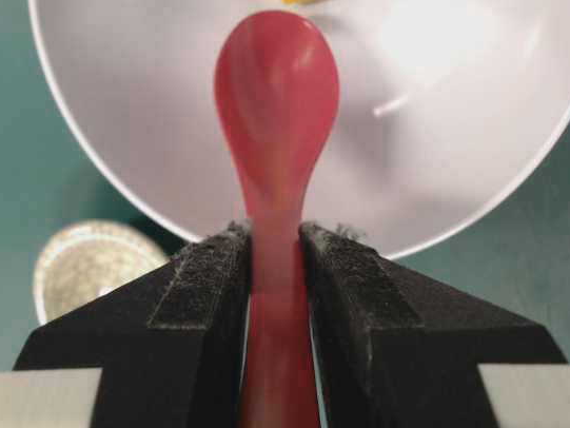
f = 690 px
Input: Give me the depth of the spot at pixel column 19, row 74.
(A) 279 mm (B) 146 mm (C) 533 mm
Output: A
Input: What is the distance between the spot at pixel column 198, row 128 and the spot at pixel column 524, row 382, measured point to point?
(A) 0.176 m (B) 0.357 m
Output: A
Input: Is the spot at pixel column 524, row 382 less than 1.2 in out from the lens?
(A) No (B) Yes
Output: A
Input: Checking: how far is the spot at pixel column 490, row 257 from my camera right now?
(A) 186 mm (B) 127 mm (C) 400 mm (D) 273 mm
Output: D
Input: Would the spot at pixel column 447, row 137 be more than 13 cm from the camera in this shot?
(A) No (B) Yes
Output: B
